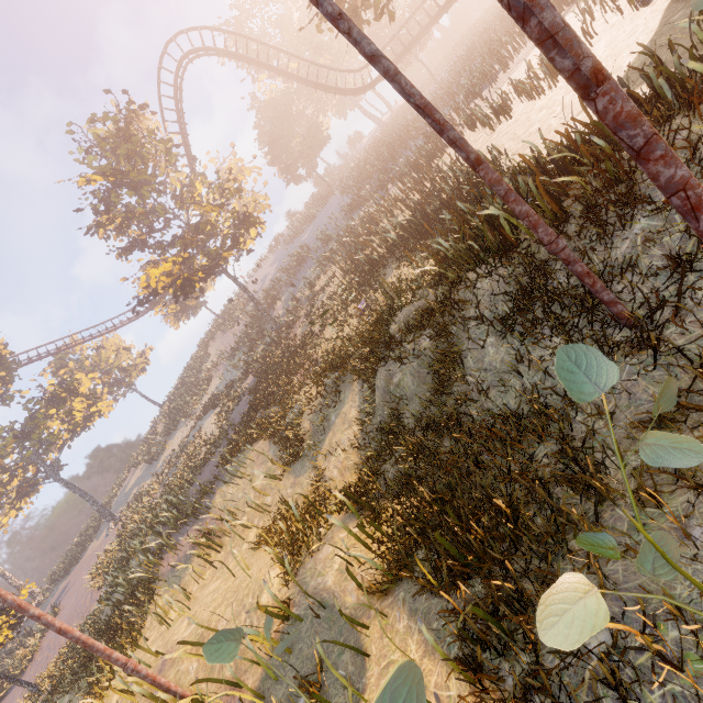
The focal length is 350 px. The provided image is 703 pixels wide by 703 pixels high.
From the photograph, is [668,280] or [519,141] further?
[519,141]

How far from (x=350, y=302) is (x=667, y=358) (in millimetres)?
13813

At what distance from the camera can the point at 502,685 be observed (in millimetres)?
3066

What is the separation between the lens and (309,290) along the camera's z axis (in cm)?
2623

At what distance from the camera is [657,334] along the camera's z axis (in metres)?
4.22

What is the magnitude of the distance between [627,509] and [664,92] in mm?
6628

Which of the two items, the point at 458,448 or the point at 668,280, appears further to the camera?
the point at 458,448

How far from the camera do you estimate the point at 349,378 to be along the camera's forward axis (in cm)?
1170

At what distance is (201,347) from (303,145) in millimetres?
31089

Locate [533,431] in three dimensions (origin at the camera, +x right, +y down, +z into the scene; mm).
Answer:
(2572, 1127, 4973)

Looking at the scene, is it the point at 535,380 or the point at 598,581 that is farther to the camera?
the point at 535,380

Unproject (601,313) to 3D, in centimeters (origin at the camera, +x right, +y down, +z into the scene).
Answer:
(351, -53, 494)

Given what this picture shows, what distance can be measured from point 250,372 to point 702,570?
77.6ft

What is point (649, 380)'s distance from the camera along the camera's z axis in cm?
417

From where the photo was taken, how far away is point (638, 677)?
257 centimetres

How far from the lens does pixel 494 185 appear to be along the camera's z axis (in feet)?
13.4

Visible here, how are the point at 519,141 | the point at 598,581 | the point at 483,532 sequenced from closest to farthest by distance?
the point at 598,581, the point at 483,532, the point at 519,141

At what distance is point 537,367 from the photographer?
5094 millimetres

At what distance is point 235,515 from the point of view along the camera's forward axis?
1328 centimetres

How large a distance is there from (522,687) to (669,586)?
1.52 meters

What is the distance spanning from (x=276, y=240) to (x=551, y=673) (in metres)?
65.6

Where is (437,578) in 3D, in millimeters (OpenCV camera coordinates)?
(1099, 2891, 4480)

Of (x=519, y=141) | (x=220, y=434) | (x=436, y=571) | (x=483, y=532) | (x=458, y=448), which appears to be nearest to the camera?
(x=483, y=532)
